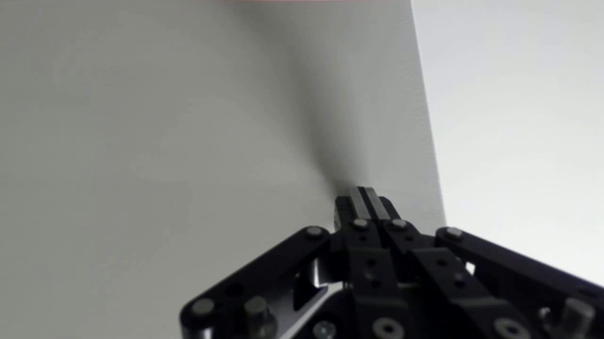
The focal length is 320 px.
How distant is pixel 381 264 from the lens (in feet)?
0.316

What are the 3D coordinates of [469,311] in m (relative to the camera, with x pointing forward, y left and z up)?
(0.076, -0.040, -0.033)

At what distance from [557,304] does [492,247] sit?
2.4cm

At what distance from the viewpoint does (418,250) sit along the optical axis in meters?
0.105

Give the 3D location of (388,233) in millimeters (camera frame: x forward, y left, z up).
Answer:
(123, -35, -24)

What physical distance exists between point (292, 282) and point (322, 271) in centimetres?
1.7

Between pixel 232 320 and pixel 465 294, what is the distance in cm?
6.1

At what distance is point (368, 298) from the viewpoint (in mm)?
81

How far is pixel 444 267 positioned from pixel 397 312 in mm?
29

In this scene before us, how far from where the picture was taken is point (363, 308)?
3.05 inches

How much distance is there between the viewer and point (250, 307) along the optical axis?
86mm

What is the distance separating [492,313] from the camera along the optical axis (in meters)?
0.075

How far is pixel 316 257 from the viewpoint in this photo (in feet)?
0.373

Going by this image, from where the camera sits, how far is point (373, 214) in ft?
0.464

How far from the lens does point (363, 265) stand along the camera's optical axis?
0.096 meters

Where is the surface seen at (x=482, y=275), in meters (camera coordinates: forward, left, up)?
(0.111, -0.064, -0.037)

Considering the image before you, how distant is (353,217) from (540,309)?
0.068 metres
